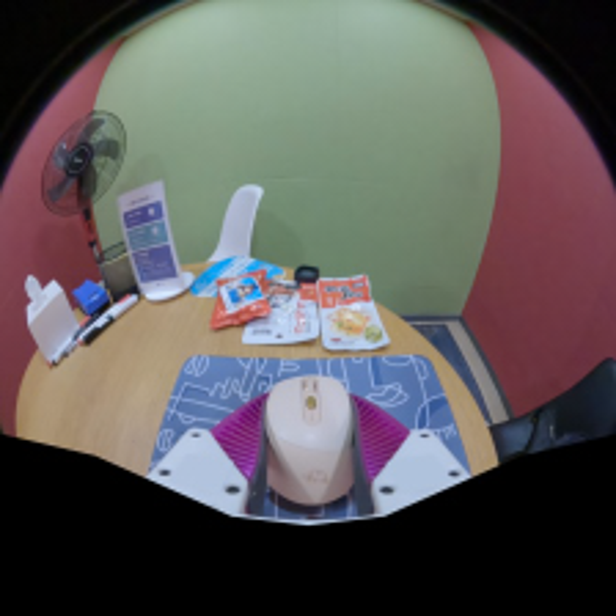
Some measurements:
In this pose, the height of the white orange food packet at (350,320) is 1.9 centimetres.
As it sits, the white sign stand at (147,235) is 19.0 centimetres tall.
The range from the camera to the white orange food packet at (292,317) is 32.8 centimetres.
